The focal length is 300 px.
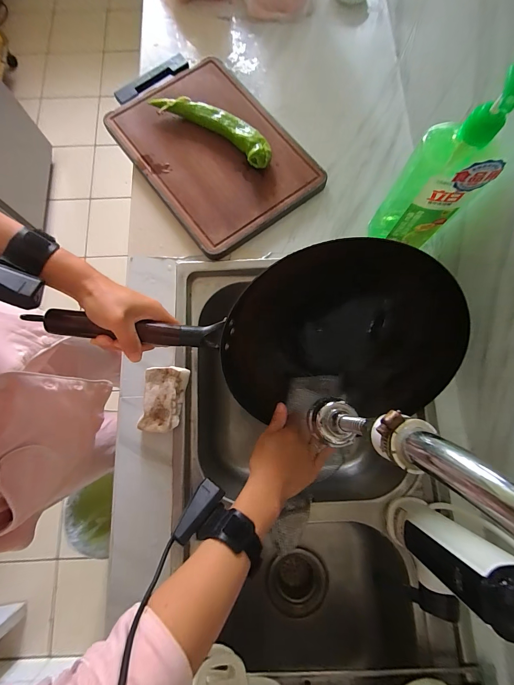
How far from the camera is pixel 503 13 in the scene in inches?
15.85

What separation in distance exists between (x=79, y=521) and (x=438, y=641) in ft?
3.12

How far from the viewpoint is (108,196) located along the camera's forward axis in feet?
4.78

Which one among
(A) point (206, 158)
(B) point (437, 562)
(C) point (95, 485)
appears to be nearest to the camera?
(B) point (437, 562)

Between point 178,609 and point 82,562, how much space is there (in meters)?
1.20

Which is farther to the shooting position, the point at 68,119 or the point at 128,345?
the point at 68,119

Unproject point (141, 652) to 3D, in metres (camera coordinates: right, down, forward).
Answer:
(-0.092, 0.247, 0.242)

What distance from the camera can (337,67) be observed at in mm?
646

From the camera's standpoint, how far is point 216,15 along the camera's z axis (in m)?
0.65

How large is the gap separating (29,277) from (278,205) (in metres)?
0.39

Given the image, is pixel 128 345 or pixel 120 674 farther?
pixel 128 345

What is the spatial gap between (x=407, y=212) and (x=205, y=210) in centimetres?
32.6

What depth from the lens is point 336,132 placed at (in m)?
0.59

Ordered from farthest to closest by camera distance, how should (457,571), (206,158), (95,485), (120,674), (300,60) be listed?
(95,485)
(300,60)
(206,158)
(457,571)
(120,674)

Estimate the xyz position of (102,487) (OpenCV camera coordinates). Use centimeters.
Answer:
(-49.8, 46.6, 97.5)

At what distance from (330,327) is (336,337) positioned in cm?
1.7

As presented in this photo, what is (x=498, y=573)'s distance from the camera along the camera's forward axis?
0.827 feet

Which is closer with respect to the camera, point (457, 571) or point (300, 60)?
point (457, 571)

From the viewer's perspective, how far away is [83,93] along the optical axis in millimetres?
1553

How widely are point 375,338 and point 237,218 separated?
30.8cm

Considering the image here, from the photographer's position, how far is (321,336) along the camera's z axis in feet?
1.33

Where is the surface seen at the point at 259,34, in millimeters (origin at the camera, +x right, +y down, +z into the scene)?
(6, -658, 649)

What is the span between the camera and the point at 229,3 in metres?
0.65
